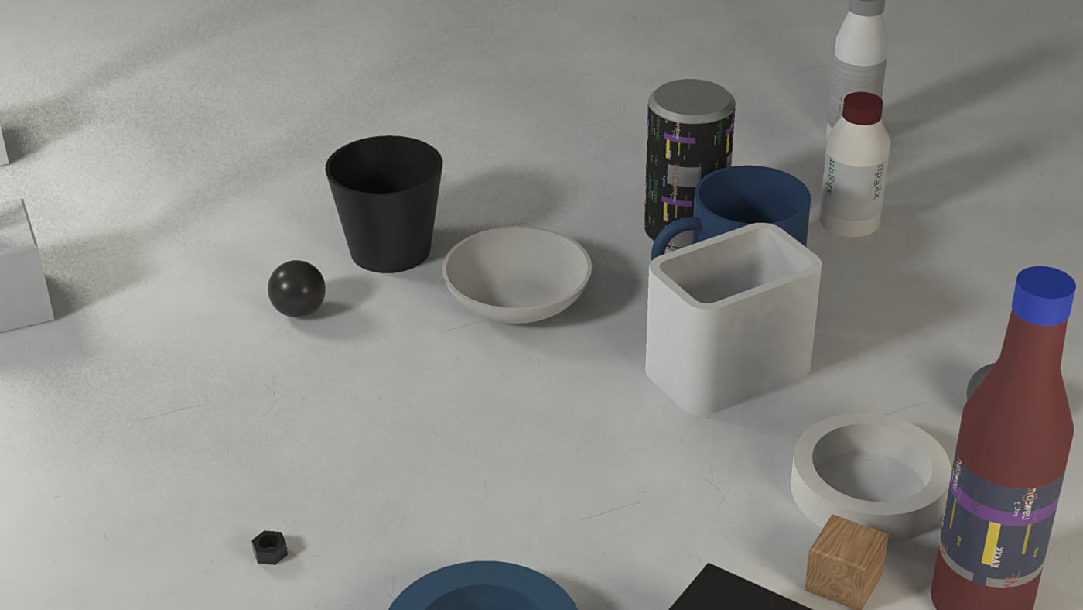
What is the distance between the can located at (x=684, y=149) and the nut located at (x=269, y=542), measured point to point in m?
0.44 m.

From this vantage point, how far off is the bottle located at (x=1009, y=459) in m?
0.89 m.

What's the range from the camera to pixel (x=188, y=183) in m?
1.39 m.

Which would the camera see as farther away: the can located at (x=684, y=149) or the nut located at (x=269, y=542)?
The can.

